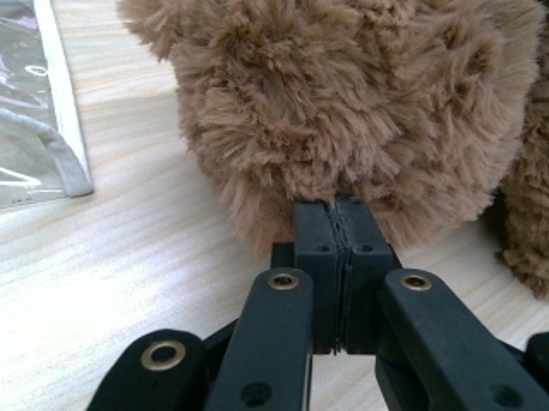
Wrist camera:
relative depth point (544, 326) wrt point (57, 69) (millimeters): -67
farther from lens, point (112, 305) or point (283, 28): point (112, 305)
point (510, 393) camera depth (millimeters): 47
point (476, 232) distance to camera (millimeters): 196
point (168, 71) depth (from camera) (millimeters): 250
